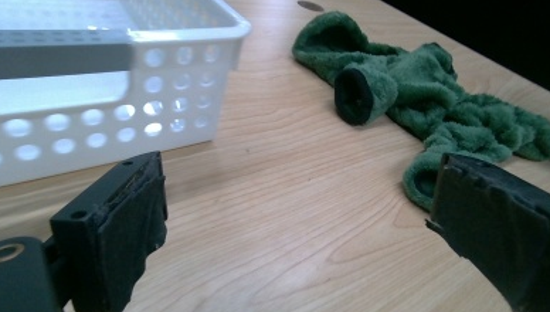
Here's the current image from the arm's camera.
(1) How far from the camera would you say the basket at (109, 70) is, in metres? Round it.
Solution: Its depth is about 0.13 m.
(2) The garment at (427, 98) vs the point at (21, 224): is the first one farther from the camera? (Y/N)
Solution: Y
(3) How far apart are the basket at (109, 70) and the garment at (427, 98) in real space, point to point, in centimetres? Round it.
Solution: Looks like 26 cm.
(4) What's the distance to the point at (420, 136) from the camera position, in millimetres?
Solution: Estimated at 292 mm.
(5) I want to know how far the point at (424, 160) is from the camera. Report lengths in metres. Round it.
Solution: Looks like 0.22 m.
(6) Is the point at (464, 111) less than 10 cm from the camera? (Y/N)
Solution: N
